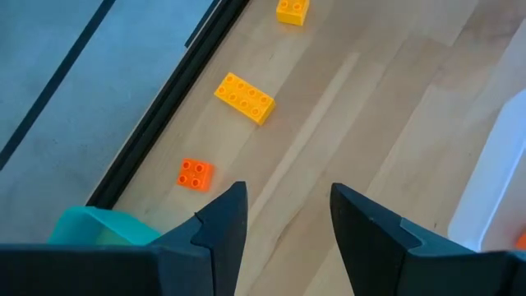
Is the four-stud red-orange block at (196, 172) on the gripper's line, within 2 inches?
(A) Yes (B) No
B
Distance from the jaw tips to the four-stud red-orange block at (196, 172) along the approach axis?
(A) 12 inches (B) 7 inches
B
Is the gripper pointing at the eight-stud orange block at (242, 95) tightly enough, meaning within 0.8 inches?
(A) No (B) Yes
A
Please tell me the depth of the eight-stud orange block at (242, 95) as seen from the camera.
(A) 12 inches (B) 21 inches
A
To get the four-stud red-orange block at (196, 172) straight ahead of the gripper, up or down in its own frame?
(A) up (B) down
B
